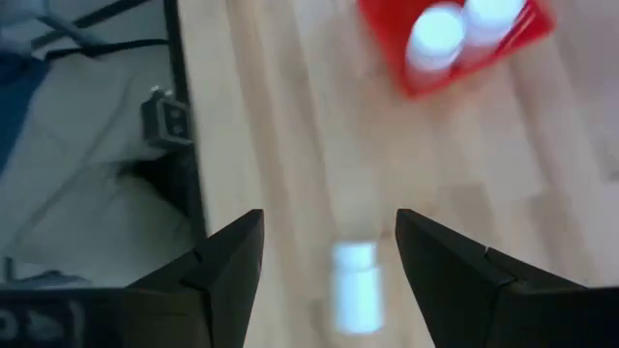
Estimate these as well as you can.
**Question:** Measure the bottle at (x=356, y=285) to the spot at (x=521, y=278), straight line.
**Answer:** 0.214m.

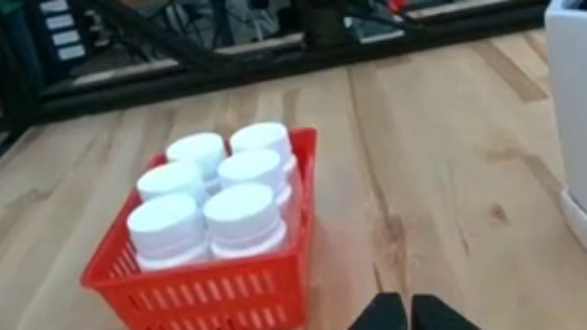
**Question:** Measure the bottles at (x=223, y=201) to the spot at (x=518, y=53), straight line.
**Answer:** 0.437m.

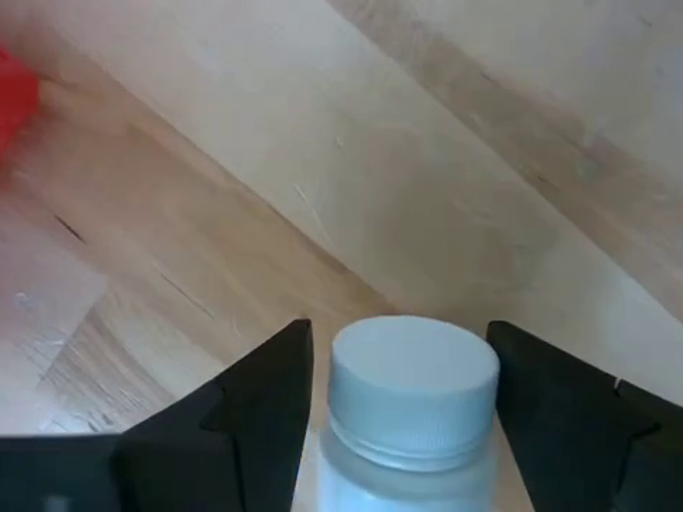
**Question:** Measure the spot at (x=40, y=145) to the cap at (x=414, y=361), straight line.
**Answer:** 0.109m.

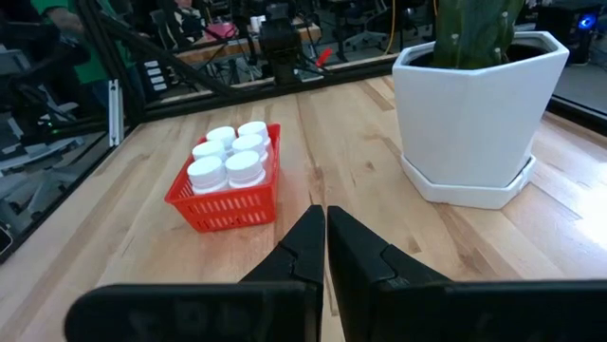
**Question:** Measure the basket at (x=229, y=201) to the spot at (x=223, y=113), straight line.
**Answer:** 0.414m.

